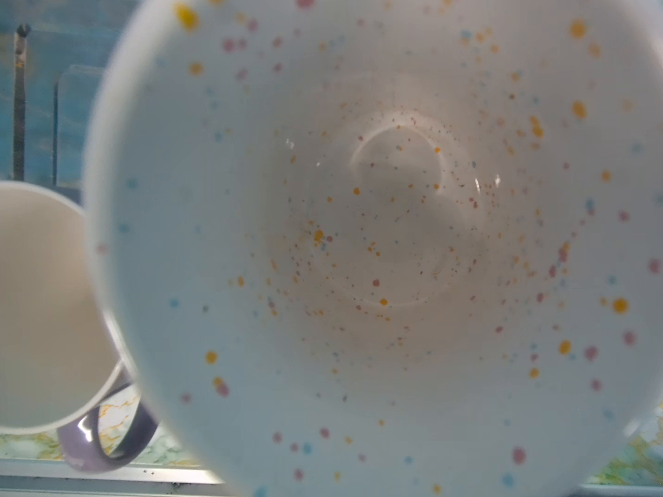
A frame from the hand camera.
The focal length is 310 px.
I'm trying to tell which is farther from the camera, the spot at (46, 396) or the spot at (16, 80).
Measured from the camera, the farther of the spot at (46, 396) and the spot at (16, 80) is the spot at (16, 80).
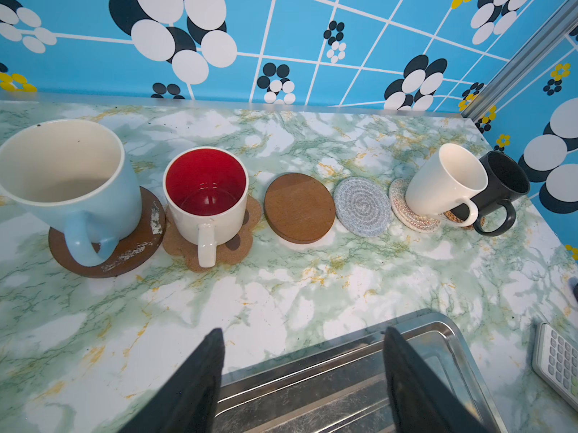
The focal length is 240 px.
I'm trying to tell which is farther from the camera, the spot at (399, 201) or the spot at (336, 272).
Measured from the camera, the farther of the spot at (399, 201) and the spot at (336, 272) is the spot at (399, 201).
